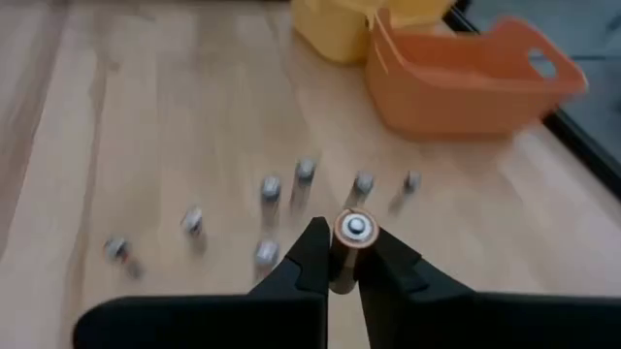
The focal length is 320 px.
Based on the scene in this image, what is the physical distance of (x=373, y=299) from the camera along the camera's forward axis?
8.3 centimetres

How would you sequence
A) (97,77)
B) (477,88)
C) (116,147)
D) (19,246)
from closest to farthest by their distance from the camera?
(19,246)
(116,147)
(477,88)
(97,77)

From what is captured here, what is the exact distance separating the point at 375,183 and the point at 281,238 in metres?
0.103

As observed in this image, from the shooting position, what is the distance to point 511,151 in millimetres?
349

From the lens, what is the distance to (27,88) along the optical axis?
0.281 m

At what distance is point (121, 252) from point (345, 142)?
208mm

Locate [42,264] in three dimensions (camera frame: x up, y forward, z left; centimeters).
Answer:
(-5.6, 19.9, 17.2)

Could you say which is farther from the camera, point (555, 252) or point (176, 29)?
point (176, 29)

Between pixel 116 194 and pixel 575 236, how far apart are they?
399 millimetres

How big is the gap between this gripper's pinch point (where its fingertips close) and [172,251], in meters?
0.157

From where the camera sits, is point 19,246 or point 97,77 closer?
point 19,246

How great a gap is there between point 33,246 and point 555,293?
384 millimetres

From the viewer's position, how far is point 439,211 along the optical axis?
28.1cm

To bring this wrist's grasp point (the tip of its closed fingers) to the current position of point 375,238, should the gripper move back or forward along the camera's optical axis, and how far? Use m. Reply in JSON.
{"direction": "back", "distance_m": 0.025}

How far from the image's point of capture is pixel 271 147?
0.953ft

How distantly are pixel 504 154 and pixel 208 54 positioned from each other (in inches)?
13.63

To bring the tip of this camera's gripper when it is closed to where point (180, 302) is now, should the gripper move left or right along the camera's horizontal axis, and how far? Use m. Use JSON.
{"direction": "left", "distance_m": 0.026}

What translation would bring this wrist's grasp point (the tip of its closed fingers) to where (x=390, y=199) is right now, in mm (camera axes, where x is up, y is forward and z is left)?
(-2, 170, -58)

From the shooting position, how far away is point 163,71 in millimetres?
326

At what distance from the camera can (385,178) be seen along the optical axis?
0.960 ft

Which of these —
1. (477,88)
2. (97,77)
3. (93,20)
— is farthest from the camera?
(93,20)

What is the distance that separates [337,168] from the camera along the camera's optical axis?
29.0cm

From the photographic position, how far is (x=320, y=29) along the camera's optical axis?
0.364 m

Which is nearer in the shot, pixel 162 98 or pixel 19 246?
pixel 19 246

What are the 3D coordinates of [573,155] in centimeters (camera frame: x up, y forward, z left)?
(2.4, 36.2, -30.2)

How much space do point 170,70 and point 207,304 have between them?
0.347 meters

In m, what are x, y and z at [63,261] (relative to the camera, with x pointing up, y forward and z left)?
(-0.055, 0.202, 0.161)
